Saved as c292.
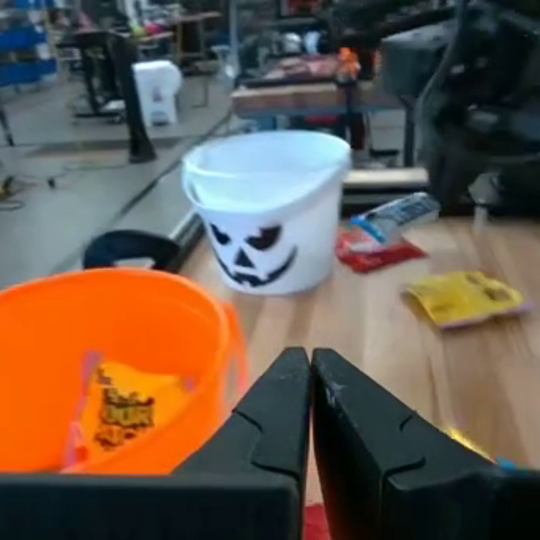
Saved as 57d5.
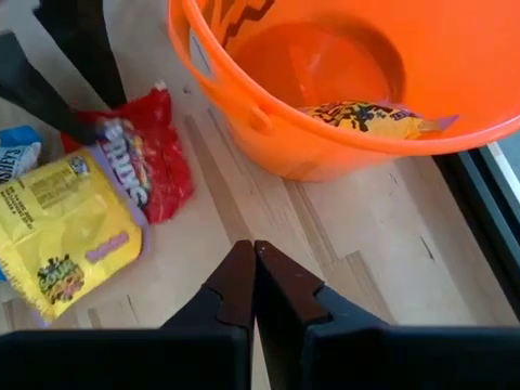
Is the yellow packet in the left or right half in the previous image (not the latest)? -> right
